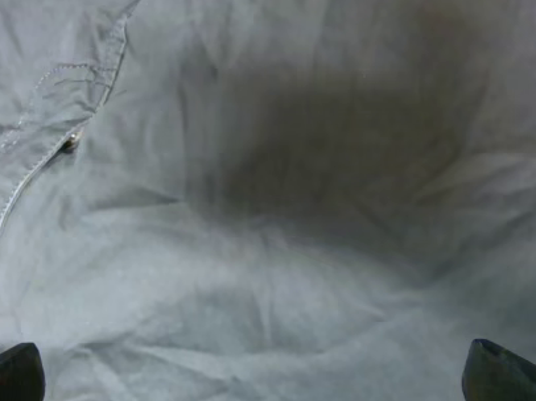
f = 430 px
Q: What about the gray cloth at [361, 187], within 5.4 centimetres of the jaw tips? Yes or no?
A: No.
